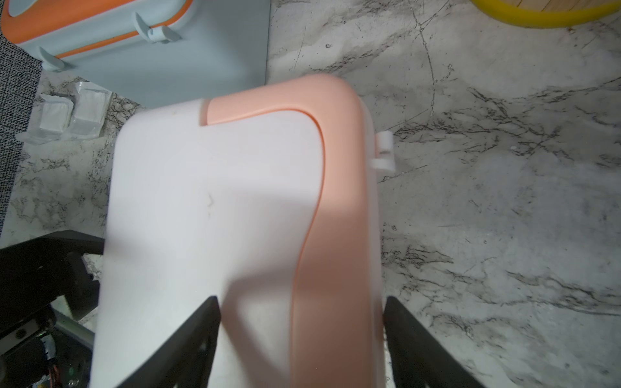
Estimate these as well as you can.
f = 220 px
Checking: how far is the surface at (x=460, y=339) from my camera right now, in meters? The surface at (x=460, y=339) sits about 0.190 meters away.
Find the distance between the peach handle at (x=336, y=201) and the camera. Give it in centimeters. Estimated at 8.6 centimeters.
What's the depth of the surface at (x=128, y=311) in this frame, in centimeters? 11.3 centimeters, roughly.
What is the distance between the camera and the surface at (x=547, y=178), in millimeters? Maybe 184 millimeters.
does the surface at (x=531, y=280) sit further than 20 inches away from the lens No
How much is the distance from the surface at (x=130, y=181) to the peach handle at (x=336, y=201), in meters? My estimate is 0.116 meters.
